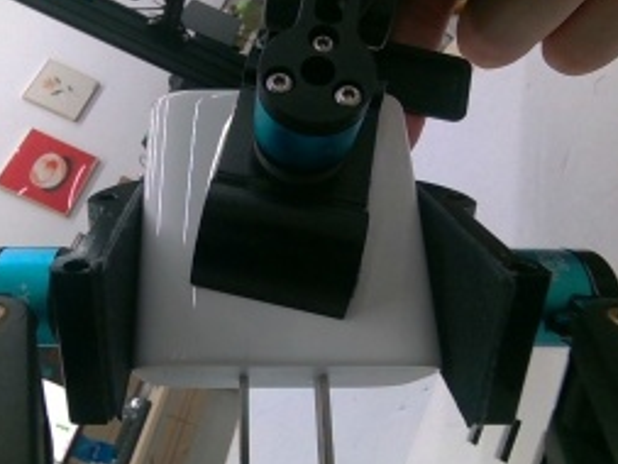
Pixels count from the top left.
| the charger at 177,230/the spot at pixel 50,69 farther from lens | The spot at pixel 50,69. |
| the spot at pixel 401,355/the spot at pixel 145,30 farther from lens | The spot at pixel 145,30. |
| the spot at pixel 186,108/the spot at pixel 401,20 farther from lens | The spot at pixel 401,20. |
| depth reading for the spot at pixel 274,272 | 0.084 metres. |
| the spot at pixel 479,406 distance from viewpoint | 0.077 metres. |
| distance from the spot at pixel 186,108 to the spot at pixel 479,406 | 0.065 metres. |
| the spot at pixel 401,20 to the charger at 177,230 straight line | 0.094 metres. |
